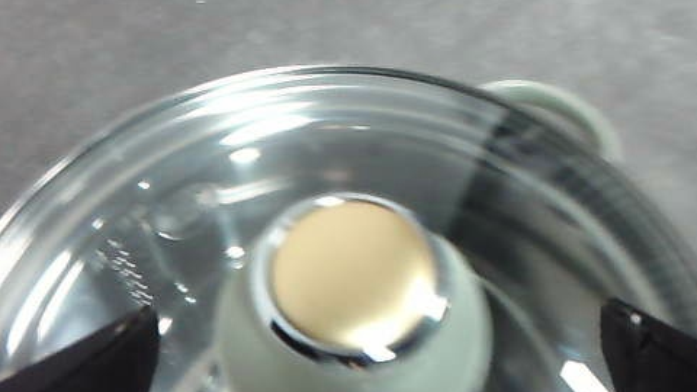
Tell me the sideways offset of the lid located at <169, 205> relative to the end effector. 7.8 centimetres to the left.
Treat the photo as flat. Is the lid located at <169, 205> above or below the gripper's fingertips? Above.
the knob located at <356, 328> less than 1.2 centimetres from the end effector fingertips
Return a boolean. False
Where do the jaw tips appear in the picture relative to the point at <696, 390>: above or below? Above.
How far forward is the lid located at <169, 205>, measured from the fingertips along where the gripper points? About 11.2 centimetres.
